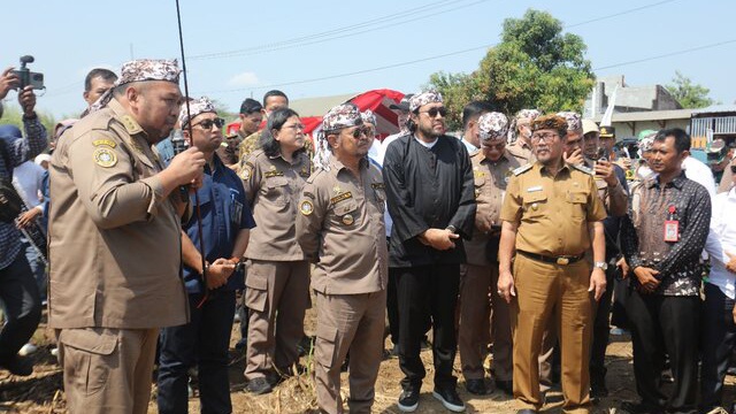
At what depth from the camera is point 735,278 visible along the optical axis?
14.5 feet

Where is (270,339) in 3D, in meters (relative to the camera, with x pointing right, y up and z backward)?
(-0.80, -1.09, -5.09)

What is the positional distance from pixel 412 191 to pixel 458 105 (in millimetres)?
18253

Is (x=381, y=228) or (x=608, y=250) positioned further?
(x=608, y=250)

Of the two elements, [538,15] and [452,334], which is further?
[538,15]

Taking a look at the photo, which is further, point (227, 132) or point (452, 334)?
point (227, 132)

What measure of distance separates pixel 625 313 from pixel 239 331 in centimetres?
385

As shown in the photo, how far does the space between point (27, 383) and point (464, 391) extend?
11.6ft

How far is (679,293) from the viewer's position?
4.36 m

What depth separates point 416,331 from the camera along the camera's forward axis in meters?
4.66

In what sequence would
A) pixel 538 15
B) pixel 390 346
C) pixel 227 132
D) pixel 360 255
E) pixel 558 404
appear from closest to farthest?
1. pixel 360 255
2. pixel 558 404
3. pixel 390 346
4. pixel 227 132
5. pixel 538 15

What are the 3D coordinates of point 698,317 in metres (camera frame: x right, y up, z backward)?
(2.39, -0.80, -4.50)

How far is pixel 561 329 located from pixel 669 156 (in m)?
1.45

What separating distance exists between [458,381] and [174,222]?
3329 mm

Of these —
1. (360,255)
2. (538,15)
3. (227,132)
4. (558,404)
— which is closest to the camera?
(360,255)

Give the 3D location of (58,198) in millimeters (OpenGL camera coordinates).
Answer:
(-1313, 37, -2631)

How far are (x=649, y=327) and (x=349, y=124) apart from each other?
2.64m

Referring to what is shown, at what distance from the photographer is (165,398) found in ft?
12.4

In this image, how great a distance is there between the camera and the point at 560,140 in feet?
14.2

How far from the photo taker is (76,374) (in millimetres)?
2600

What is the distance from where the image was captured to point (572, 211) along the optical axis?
13.9ft

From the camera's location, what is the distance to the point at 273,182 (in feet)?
16.7

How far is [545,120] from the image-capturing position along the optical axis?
4285 millimetres
